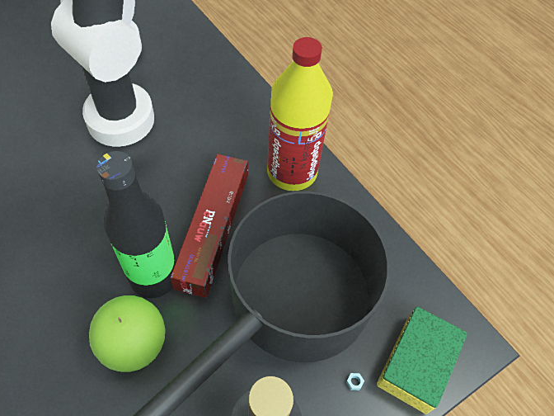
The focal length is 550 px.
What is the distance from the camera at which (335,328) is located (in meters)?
0.64

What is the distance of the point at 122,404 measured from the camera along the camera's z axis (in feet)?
1.92

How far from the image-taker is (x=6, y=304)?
0.63 metres

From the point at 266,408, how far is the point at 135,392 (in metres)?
0.27

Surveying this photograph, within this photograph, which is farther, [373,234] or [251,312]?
[373,234]

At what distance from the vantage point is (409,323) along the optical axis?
609mm

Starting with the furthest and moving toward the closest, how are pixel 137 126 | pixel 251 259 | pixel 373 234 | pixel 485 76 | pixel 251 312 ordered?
pixel 485 76 → pixel 137 126 → pixel 251 259 → pixel 373 234 → pixel 251 312

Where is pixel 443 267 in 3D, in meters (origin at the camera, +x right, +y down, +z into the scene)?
(0.478, 0.172, 1.608)

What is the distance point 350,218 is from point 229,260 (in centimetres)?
15.2

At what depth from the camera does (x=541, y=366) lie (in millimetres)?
1474

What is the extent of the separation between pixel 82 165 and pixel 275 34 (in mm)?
1491

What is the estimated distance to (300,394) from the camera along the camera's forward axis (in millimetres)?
600

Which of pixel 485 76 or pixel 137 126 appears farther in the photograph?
pixel 485 76

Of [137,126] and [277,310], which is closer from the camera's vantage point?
[277,310]

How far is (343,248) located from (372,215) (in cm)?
6.7

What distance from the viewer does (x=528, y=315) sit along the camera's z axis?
1.55 m

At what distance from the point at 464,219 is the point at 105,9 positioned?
135.5cm

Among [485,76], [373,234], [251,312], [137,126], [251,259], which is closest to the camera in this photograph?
[251,312]

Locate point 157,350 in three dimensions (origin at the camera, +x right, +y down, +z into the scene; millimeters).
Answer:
(-127, 151, 574)

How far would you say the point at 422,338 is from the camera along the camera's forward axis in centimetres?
60.1

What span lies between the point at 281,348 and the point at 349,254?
16.0 centimetres

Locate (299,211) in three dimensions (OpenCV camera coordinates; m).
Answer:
(0.027, 0.004, 0.654)

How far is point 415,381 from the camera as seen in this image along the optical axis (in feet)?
1.89
